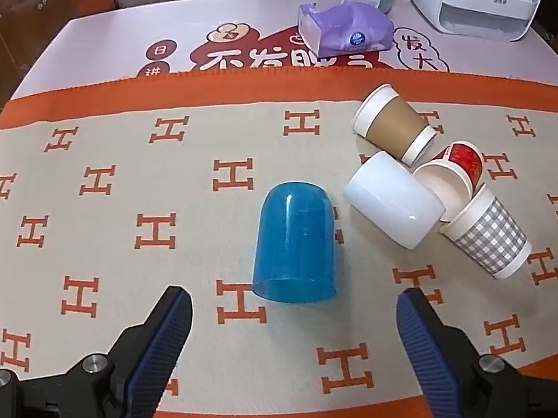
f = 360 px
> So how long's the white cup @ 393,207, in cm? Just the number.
9.4
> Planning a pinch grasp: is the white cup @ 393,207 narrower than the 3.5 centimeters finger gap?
No.
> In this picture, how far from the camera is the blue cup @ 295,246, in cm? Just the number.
31.0
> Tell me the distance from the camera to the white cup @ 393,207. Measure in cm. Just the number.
34.5
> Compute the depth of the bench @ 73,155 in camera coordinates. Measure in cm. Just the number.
42.8
